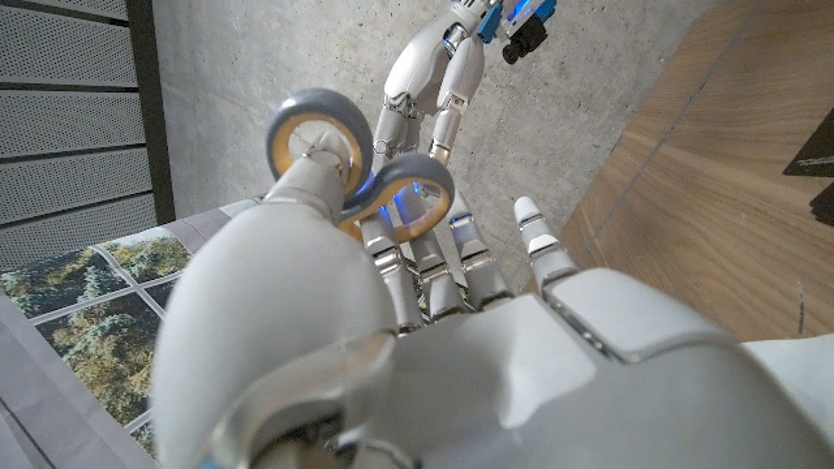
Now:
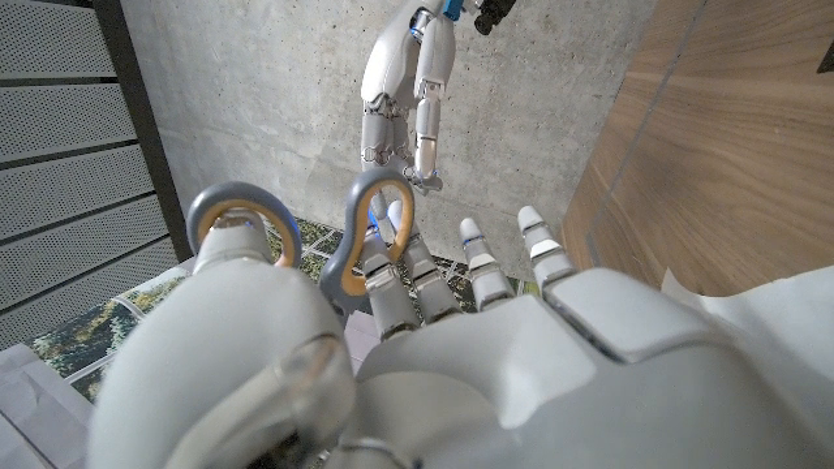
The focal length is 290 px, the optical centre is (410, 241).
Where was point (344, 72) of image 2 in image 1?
[363, 70]
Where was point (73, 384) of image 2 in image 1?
[38, 327]
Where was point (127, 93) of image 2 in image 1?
[135, 39]
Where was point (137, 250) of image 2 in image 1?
[116, 201]
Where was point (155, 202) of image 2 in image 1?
[144, 155]
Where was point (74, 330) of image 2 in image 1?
[46, 271]
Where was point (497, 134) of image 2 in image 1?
[498, 161]
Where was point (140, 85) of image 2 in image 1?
[150, 34]
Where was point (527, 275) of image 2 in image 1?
hidden
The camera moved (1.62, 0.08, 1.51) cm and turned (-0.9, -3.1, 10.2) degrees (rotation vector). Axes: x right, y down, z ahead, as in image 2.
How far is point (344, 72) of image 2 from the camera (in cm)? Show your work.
Match in image 1: (363, 70)
Lens distortion: small, but non-square pixels can throw off triangulation
Estimated depth ≈ 82.4 cm
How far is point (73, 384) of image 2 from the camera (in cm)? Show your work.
Match in image 1: (38, 327)
Lens distortion: small, but non-square pixels can throw off triangulation
Estimated depth ≈ 40.2 cm
